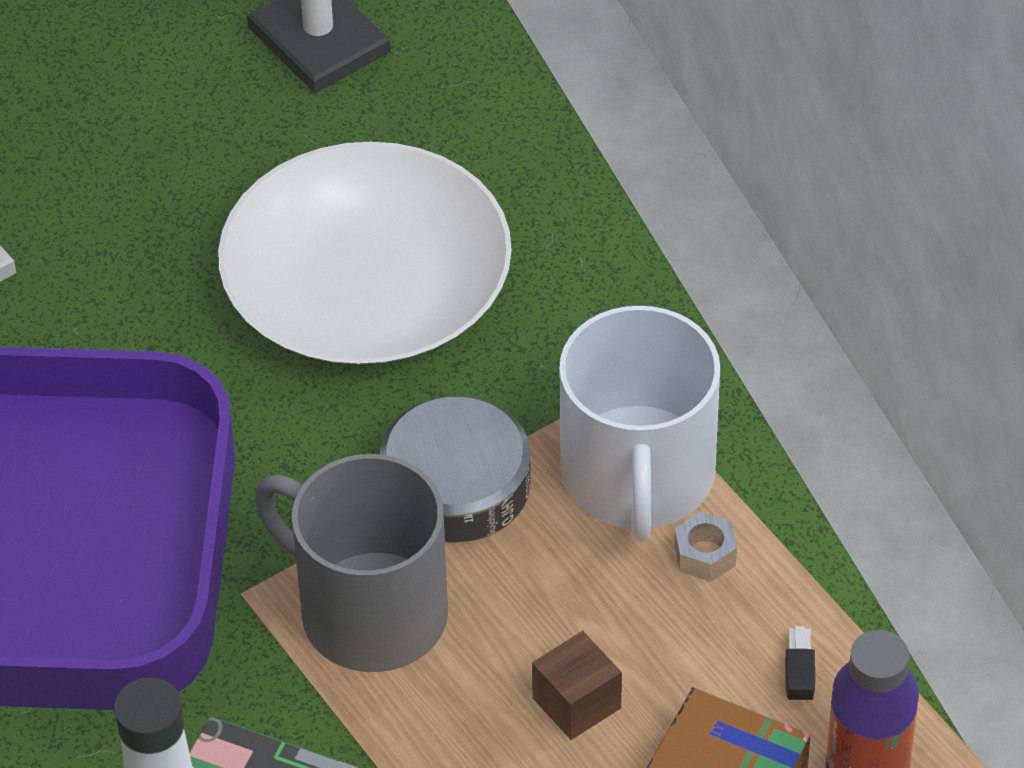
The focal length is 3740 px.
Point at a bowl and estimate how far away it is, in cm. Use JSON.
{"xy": [364, 252], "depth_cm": 224.4}
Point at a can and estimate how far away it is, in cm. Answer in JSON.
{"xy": [466, 461], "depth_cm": 210.2}
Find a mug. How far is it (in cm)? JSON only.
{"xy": [363, 535], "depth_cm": 208.7}
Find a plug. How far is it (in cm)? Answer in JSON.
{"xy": [800, 665], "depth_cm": 204.0}
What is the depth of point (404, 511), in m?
2.06
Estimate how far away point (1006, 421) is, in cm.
276.5
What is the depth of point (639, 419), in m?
2.16
